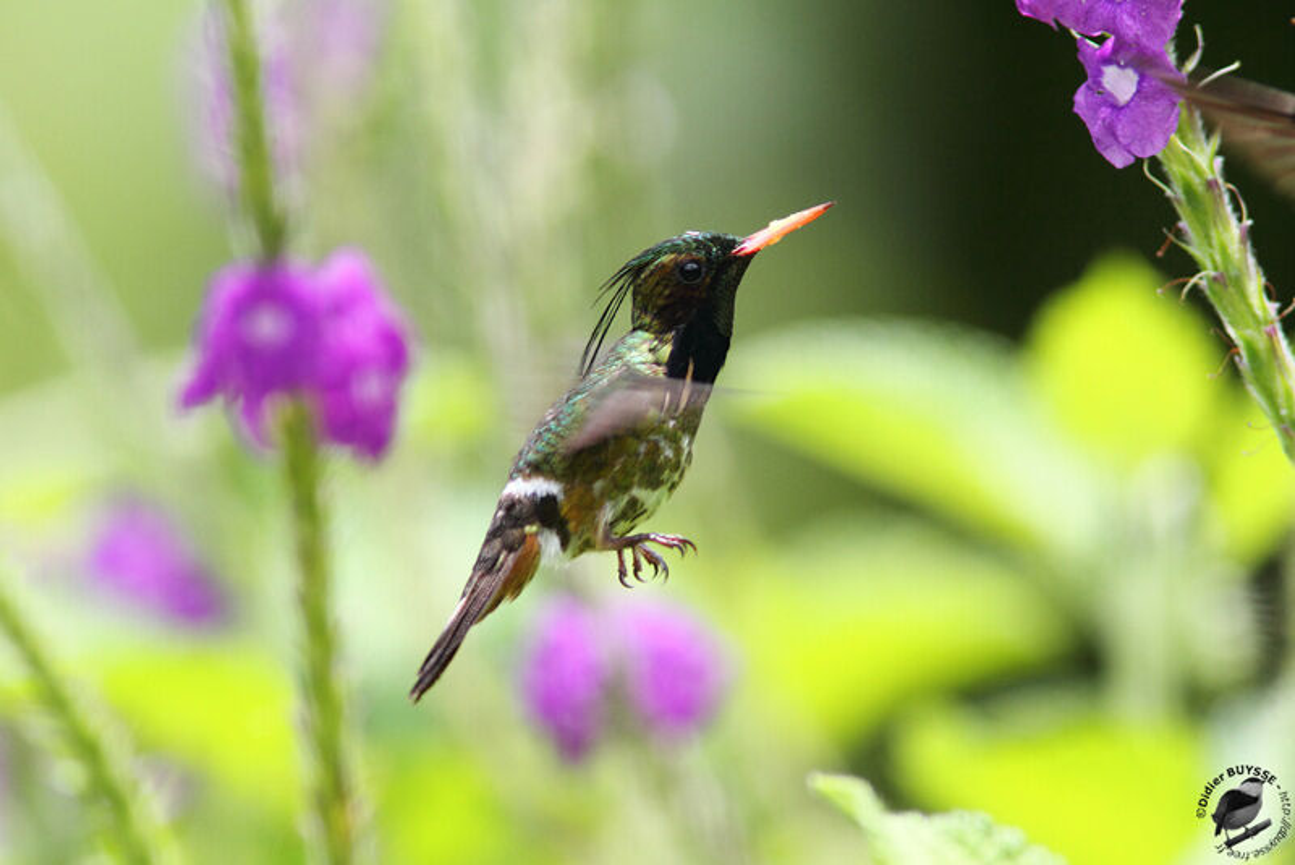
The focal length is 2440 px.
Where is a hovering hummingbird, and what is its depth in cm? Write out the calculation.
Position in the image: (614, 425)
Endpoints: (420, 697), (818, 206)
Apparent size = √((818 - 420)² + (697 - 206)²) = 632 px
Real size ≈ 6.9 cm
Depth = focal length · real size / apparent size = 2440 · 6.9 / 632 = 26.6 cm
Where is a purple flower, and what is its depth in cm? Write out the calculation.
Position in the image: (305, 347)
Endpoints: (203, 319), (405, 374)
Apparent size = √((405 - 203)² + (374 - 319)²) = 209 px
Real size ≈ 2.8 cm
Depth = focal length · real size / apparent size = 2440 · 2.8 / 209 = 32.7 cm
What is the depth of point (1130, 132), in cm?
24.7
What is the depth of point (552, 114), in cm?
44.6
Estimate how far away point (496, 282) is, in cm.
43.6
